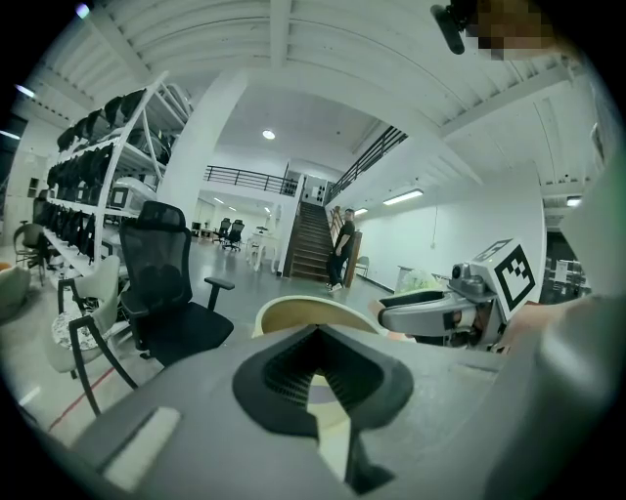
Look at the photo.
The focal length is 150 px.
Quick check: how far is the point at (382, 159) from the point at (267, 165)? In m, please.

4.71m

Measure how far the point at (212, 161) and the point at (276, 313) are from each other. In m, please.

7.11m

What distance is the container at (304, 310) from the camera at? In m, please.

0.26m

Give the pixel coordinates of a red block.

I'd need a view that shows the red block, and this one doesn't.

